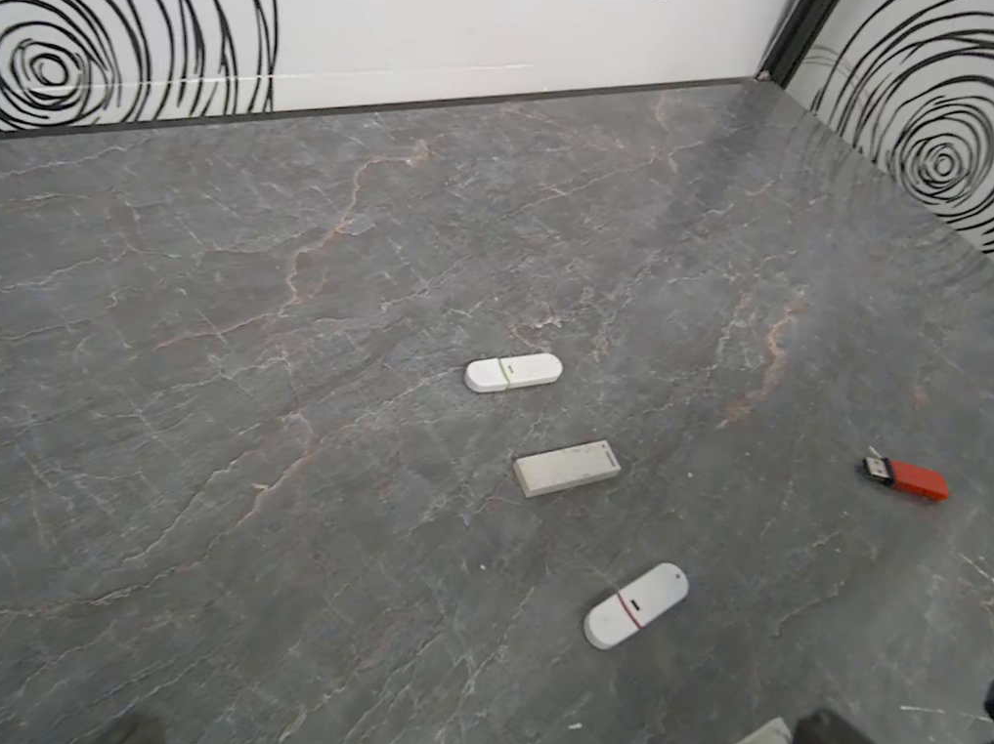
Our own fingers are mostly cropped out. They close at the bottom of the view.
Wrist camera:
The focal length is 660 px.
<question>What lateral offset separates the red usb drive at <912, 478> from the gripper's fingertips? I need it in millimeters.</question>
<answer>right: 269 millimeters</answer>
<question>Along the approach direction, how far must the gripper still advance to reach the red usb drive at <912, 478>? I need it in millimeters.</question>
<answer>267 millimeters</answer>
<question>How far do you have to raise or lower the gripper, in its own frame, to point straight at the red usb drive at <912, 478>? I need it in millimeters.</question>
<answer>down: 149 millimeters</answer>
